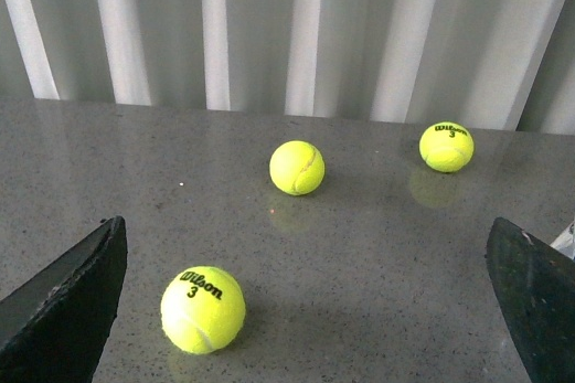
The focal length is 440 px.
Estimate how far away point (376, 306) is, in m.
0.410
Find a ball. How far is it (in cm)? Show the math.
Location: (203, 308)
Edge pixels: (203, 266), (203, 353)
Apparent span = 353 - 266 = 87 px
Real span: about 6.5 cm
Depth = focal length * real span / apparent span = 440 * 6.5 / 87 = 32.9 cm
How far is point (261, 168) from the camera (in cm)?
59.4
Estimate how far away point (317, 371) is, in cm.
35.3
